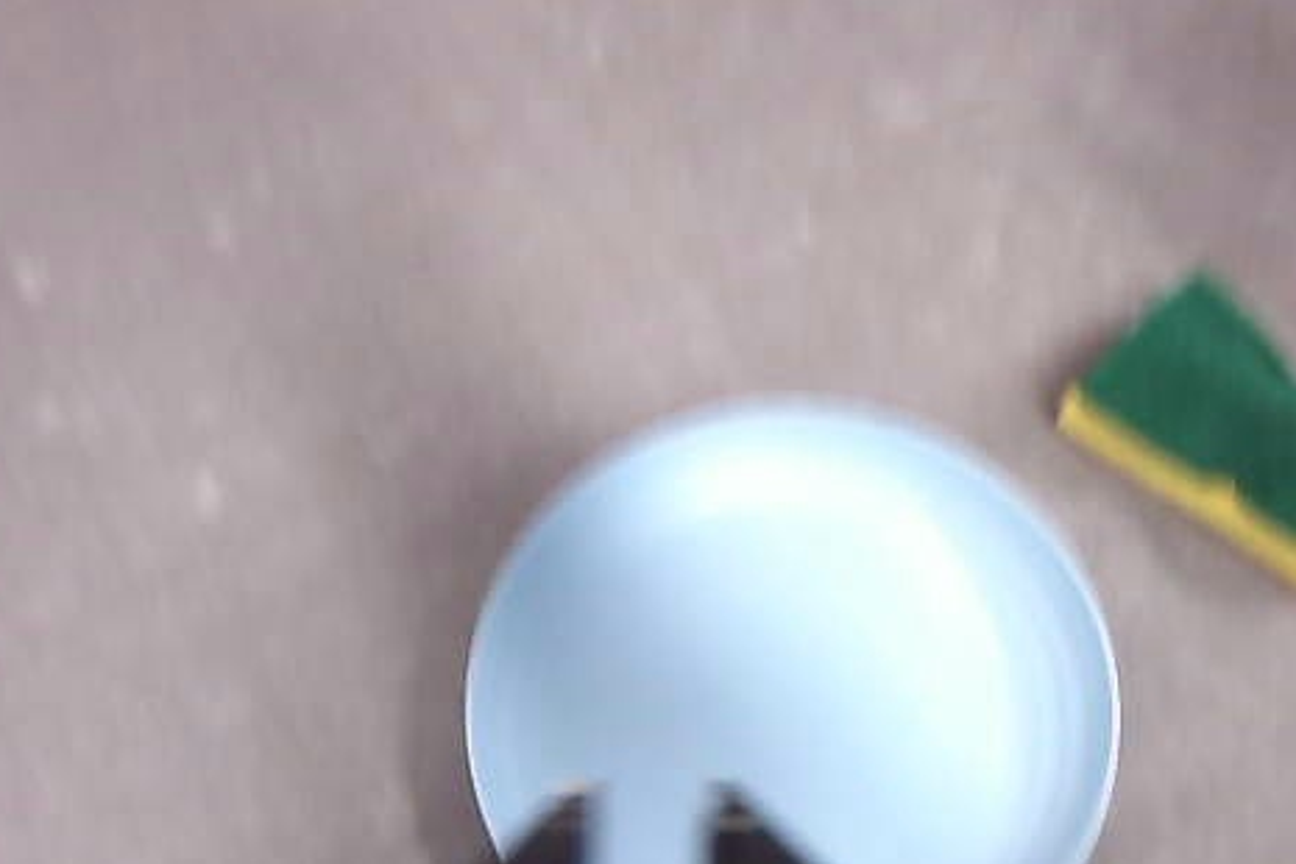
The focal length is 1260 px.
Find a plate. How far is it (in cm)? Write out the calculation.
Location: (795, 698)
Edge pixels: (465, 734), (1115, 672)
Size in pixels = √((1115 − 465)² + (734 − 672)²) = 653 px
Actual size ≈ 20.3 cm
Distance = focal length × actual size / size in pixels = 1260 × 20.3 / 653 = 39.2 cm
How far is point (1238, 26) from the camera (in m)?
0.532
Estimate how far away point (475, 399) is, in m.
0.492
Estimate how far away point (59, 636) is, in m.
0.463
